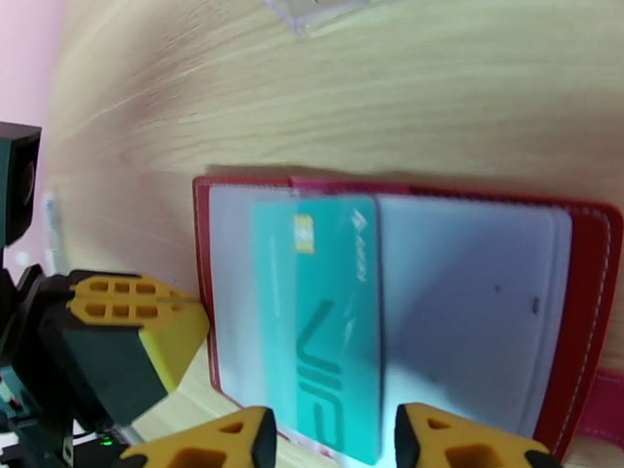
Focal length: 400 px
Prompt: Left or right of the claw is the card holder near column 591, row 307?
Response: right

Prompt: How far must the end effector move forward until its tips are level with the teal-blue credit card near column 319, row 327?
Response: 3.6 cm

